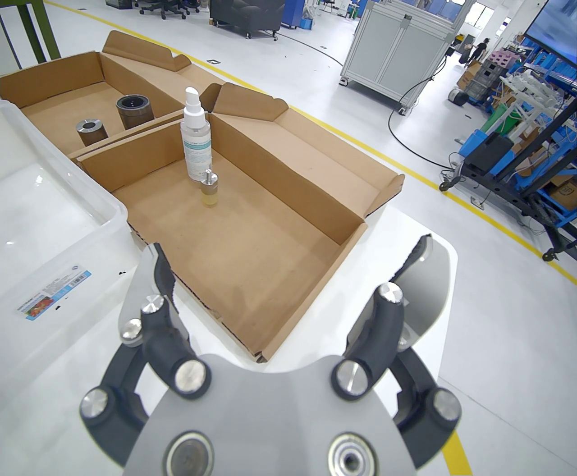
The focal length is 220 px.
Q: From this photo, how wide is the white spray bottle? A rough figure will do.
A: 38 millimeters
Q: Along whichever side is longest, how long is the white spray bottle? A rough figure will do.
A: 136 millimeters
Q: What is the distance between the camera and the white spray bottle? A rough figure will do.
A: 289 millimeters
